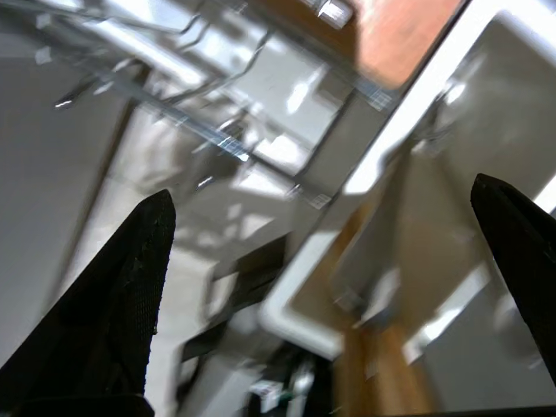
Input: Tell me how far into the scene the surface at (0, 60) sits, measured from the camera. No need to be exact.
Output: about 33 cm
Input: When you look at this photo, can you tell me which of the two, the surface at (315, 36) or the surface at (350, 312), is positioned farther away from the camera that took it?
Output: the surface at (350, 312)
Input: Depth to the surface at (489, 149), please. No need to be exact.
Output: about 20 cm
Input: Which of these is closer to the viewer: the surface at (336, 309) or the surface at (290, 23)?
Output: the surface at (290, 23)
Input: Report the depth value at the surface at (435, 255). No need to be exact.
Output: about 18 cm
